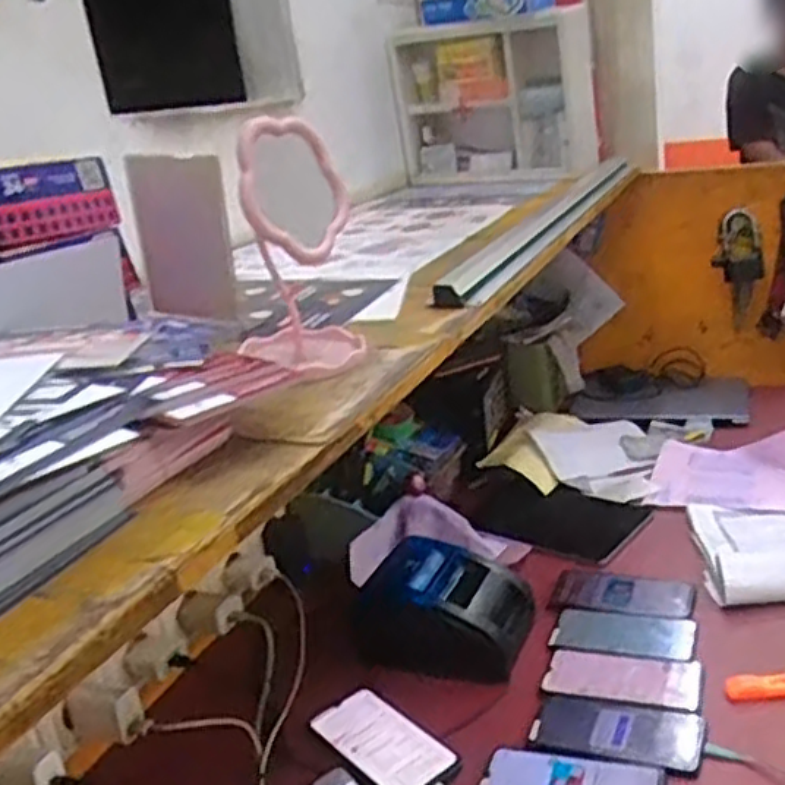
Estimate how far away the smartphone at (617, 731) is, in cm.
85.1
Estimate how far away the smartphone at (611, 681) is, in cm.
92.1
